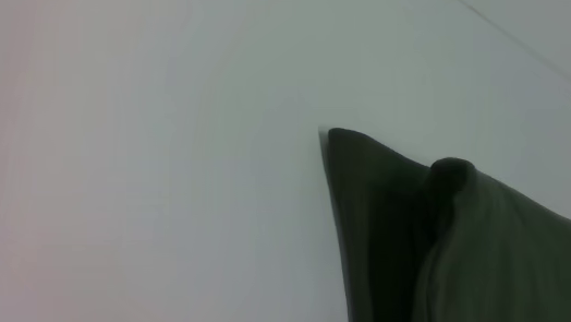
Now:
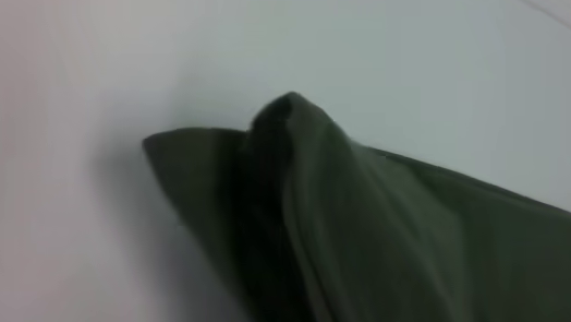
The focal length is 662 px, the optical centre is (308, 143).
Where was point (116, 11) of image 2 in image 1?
out of view
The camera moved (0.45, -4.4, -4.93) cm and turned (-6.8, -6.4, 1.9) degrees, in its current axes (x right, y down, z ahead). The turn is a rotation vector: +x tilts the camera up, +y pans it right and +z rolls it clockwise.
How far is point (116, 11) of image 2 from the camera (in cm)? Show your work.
In image 1: out of view, so can't triangulate
Depth by eye ≈ 26.2 cm
